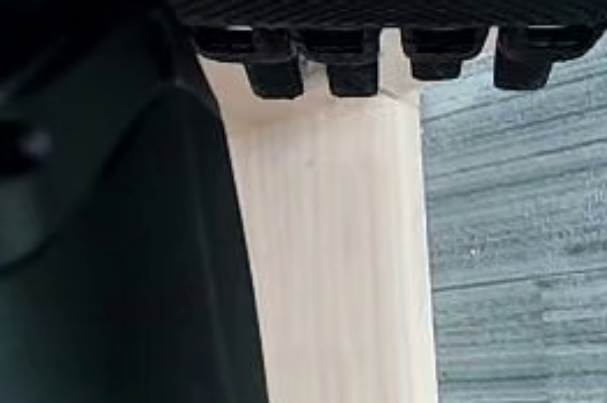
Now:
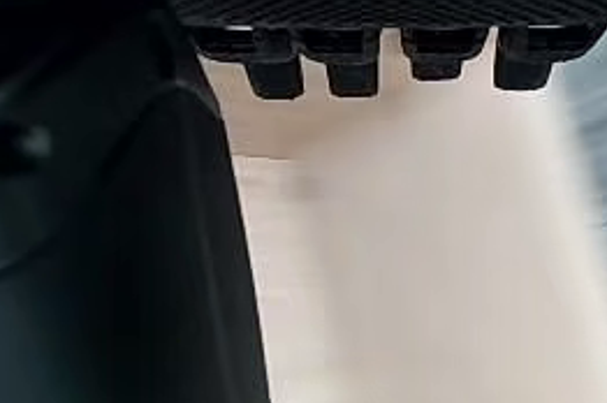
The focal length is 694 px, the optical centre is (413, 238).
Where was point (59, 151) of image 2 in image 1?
on the gripper
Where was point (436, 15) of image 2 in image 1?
on the gripper
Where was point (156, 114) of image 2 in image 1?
on the gripper
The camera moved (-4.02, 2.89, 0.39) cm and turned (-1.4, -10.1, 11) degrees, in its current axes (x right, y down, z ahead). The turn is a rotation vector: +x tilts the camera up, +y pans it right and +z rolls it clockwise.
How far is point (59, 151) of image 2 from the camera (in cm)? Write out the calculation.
Match in image 1: it moves with the camera, so can't triangulate
Depth by eye ≈ 4.8 cm
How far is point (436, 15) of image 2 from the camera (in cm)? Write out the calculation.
Match in image 1: it moves with the camera, so can't triangulate
Depth by eye ≈ 8.4 cm
